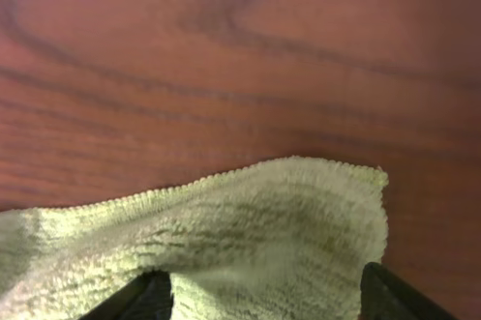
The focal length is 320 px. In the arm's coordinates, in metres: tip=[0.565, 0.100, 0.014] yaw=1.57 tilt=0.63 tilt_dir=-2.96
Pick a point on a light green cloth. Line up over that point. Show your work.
Light green cloth: pixel (263, 235)
Spot straight below the gripper: (269, 278)
Error right in the picture ≈ -0.001 m
Error up in the picture ≈ 0.015 m
Picture right, in the arm's axes = (cos(yaw), sin(yaw)) = (cos(1.57), sin(1.57)) = (0.001, 1.000)
Picture up, in the arm's axes = (-sin(yaw), cos(yaw)) = (-1.000, 0.001)
Move = error right × picture right + error up × picture up = -0.001 × (0.001, 1.000) + 0.015 × (-1.000, 0.001) = (-0.015, -0.001) m
Goal = tip + move = (0.565, 0.100) + (-0.015, -0.001) = (0.550, 0.099) m
Distance to move = √((-0.015)² + (-0.001)²) = 0.015 m
Already lined up (within 0.02 m)? 0.015 < 0.02, so yes
